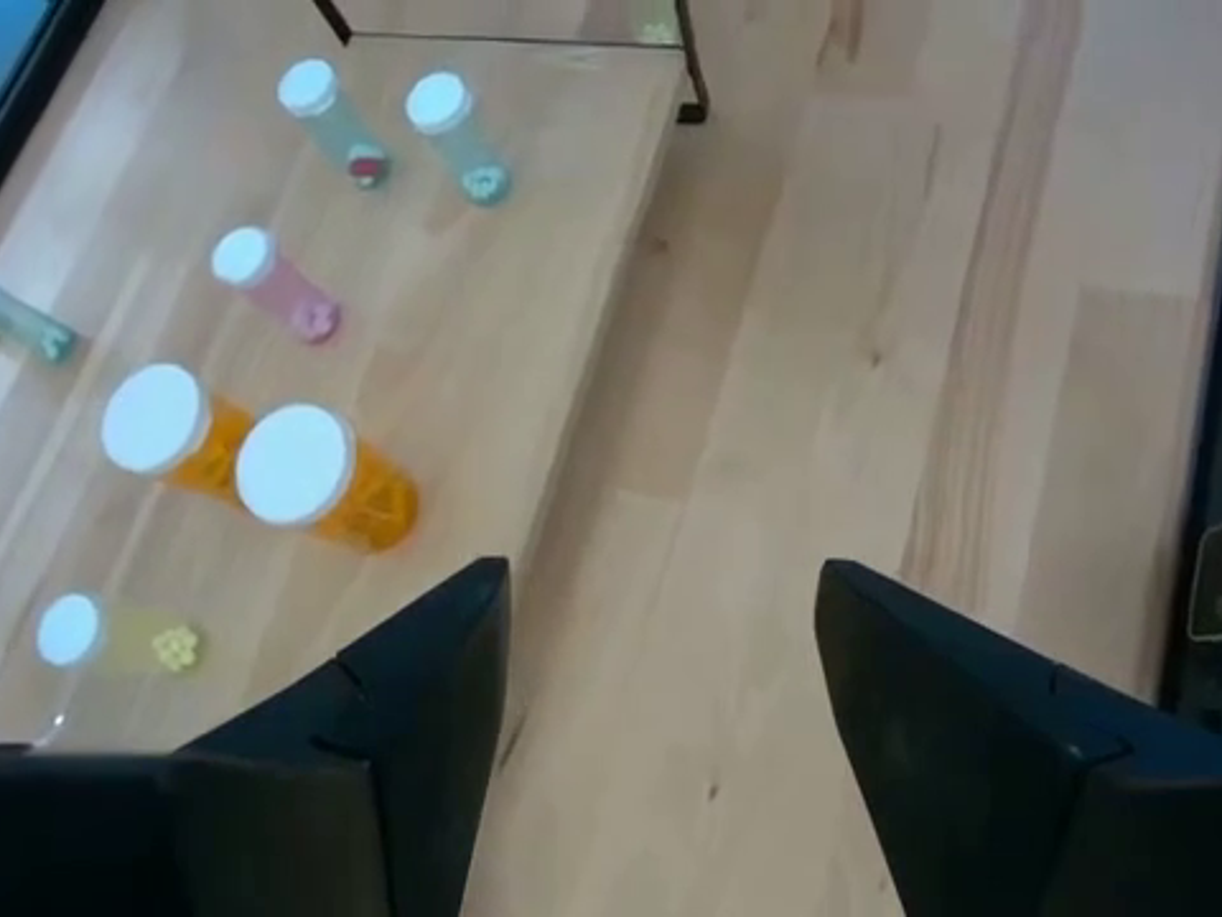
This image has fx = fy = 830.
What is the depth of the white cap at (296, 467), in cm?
31.1
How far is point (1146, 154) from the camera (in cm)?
37.3
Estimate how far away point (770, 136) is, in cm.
42.3
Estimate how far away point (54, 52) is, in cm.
57.4
